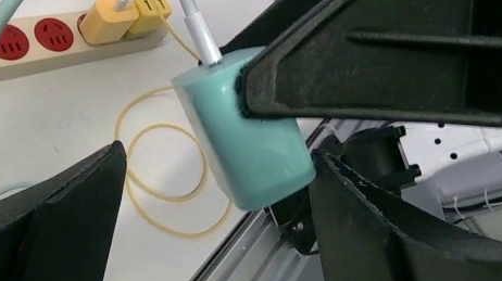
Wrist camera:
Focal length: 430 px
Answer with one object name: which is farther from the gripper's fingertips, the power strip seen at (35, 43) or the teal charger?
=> power strip
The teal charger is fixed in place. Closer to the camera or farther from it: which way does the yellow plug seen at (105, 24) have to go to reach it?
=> closer
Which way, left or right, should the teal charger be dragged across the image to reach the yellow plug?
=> left
